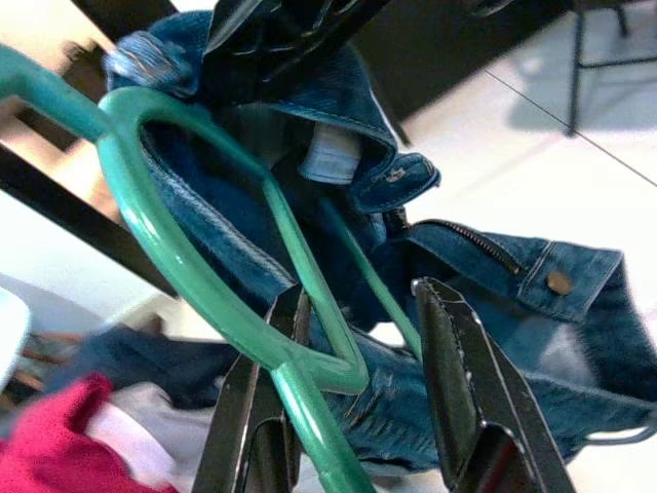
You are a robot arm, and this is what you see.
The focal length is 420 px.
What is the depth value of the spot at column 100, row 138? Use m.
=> 0.076 m
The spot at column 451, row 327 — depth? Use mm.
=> 85 mm
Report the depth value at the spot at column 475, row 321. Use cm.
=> 8.6 cm
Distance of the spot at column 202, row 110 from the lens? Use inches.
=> 4.8 in
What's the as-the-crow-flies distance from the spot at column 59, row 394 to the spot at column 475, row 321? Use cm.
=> 39.5 cm
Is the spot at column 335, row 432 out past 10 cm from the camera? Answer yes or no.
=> no
